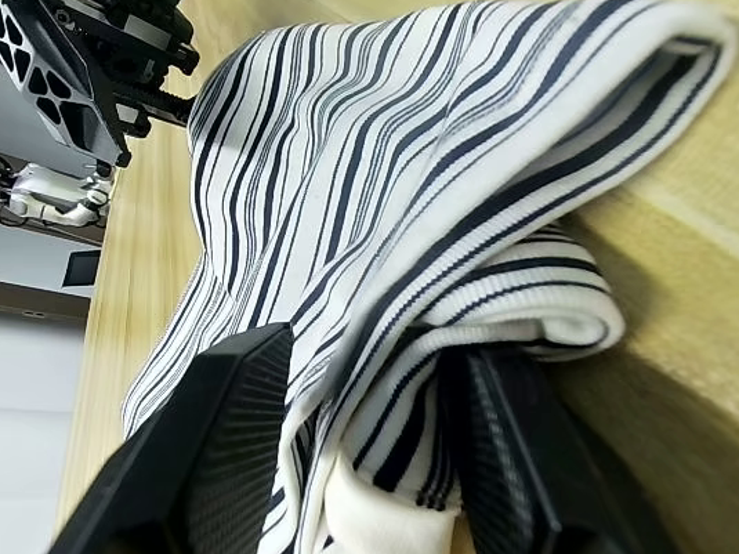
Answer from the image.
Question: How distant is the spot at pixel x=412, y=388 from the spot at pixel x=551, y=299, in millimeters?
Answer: 29 millimeters

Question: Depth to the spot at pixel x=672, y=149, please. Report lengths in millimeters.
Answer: 72 millimeters

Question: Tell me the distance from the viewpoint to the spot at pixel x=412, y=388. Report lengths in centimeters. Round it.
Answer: 8 centimeters

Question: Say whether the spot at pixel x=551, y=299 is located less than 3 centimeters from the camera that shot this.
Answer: No

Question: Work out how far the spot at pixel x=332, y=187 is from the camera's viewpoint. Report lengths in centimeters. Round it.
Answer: 14 centimeters

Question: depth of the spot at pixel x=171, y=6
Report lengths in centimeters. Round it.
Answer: 22 centimeters

